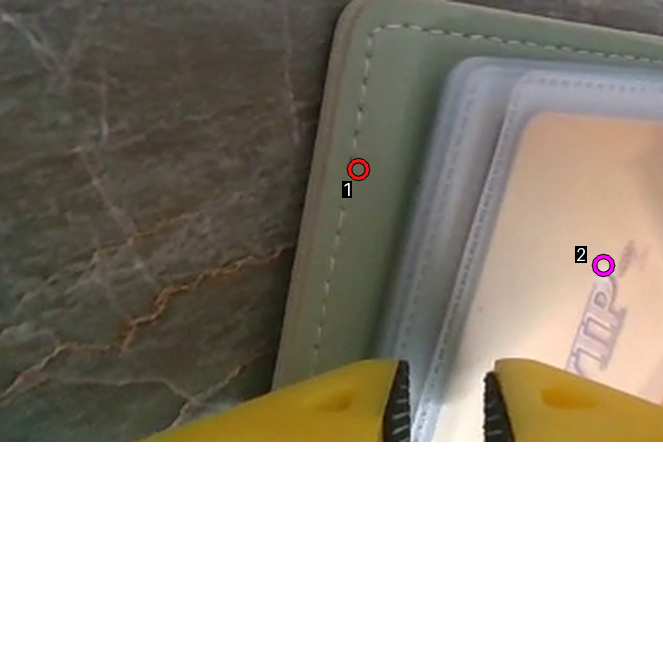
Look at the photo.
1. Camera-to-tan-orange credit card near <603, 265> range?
4.3 inches
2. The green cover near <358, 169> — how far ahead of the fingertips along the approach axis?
0.4 inches
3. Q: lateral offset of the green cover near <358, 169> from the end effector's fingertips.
left: 0.4 inches
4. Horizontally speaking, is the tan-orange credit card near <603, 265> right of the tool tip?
yes
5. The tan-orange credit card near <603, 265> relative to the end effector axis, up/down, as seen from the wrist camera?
up: 0.2 inches
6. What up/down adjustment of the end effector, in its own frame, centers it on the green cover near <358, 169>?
up: 1.0 inches
